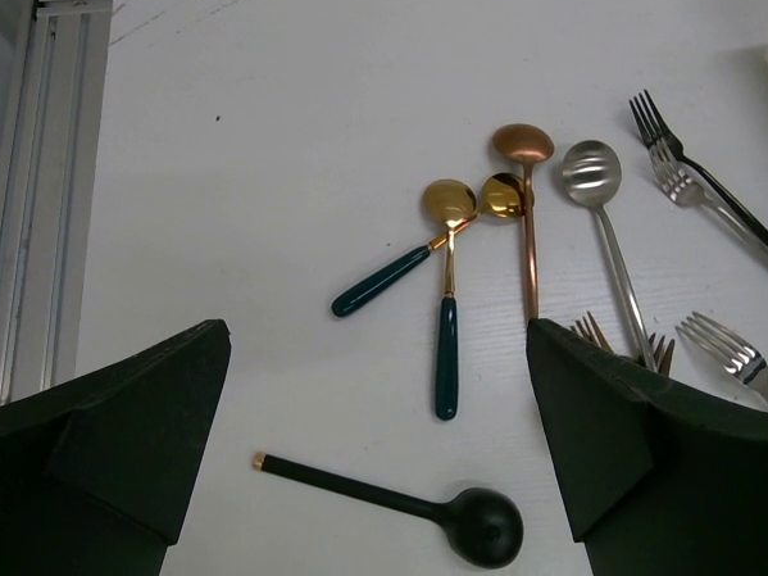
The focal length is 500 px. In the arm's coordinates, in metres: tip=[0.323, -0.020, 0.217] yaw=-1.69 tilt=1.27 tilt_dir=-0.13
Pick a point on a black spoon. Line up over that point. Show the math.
Black spoon: at (473, 522)
Going straight down, the gripper lands at: (381, 410)
Error right in the picture ≈ 0.056 m
Error up in the picture ≈ -0.069 m
Picture right, in the arm's axes = (cos(yaw), sin(yaw)) = (cos(-1.69), sin(-1.69)) = (-0.119, -0.993)
Picture up, in the arm's axes = (-sin(yaw), cos(yaw)) = (0.993, -0.119)
Move = error right * picture right + error up * picture up = 0.056 * (-0.119, -0.993) + (-0.069) * (0.993, -0.119) = (-0.075, -0.047) m
New position = tip + move = (0.323, -0.020) + (-0.075, -0.047) = (0.248, -0.067) m
Length of the move = sqrt((-0.075)^2 + (-0.047)^2) = 0.089 m
Lined up already (within 0.02 m)? 0.089 >= 0.02, so no
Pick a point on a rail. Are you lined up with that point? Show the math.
Rail: at (32, 153)
Going straight down, the gripper lands at: (381, 410)
Error right in the picture ≈ -0.296 m
Error up in the picture ≈ 0.213 m
Picture right, in the arm's axes = (cos(yaw), sin(yaw)) = (cos(-1.69), sin(-1.69)) = (-0.119, -0.993)
Picture up, in the arm's axes = (-sin(yaw), cos(yaw)) = (0.993, -0.119)
Move = error right * picture right + error up * picture up = -0.296 * (-0.119, -0.993) + 0.213 * (0.993, -0.119) = (0.247, 0.269) m
New position = tip + move = (0.323, -0.020) + (0.247, 0.269) = (0.570, 0.249) m
Length of the move = sqrt(0.247^2 + 0.269^2) = 0.365 m
Lined up (within 0.02 m)? 0.365 >= 0.02, so no
